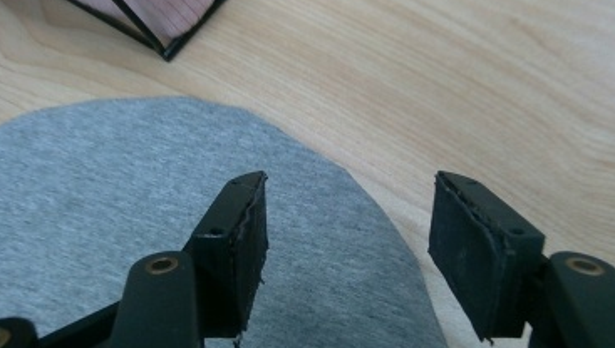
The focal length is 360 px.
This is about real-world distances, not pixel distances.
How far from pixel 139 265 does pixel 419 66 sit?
5.23 inches

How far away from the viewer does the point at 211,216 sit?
75mm

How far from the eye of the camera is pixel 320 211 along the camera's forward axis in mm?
130

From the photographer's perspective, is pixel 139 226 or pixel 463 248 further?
pixel 139 226

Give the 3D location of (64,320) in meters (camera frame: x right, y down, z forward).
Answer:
(-0.083, 0.050, 0.126)

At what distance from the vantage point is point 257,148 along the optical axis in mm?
140

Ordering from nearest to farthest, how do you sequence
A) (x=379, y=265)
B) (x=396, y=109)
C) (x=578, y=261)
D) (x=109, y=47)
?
(x=578, y=261) → (x=379, y=265) → (x=396, y=109) → (x=109, y=47)

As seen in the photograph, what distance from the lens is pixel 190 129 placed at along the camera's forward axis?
5.72 inches

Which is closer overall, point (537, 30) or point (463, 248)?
point (463, 248)

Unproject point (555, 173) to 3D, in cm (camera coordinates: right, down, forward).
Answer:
(9.4, 0.0, 13.4)

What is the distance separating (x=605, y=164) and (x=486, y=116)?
47mm

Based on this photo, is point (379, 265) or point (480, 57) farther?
point (480, 57)

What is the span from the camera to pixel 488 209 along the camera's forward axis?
0.07 meters

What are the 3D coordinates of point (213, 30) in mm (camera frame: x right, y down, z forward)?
(-43, -66, 169)

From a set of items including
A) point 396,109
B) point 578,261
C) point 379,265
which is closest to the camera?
point 578,261

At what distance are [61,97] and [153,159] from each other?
60 mm

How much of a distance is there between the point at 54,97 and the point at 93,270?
3.28 inches

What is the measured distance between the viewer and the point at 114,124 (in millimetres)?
148

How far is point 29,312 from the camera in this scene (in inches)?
5.03

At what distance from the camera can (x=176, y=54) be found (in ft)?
0.54

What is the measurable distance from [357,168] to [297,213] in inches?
1.18

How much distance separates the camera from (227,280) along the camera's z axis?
0.227ft

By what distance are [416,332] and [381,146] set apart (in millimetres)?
68
